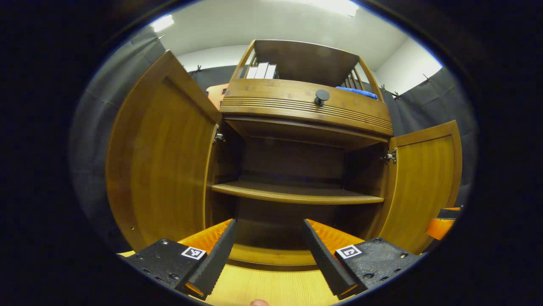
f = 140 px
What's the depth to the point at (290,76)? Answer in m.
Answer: Around 0.757 m.
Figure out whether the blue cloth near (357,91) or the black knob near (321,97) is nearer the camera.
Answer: The black knob.
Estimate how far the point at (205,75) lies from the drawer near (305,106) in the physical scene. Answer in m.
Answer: Around 1.027 m.
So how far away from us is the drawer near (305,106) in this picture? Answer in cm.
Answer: Around 33.8 cm.
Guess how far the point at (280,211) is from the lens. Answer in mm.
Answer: Around 626 mm.
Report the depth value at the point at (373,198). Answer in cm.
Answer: Around 31.6 cm.
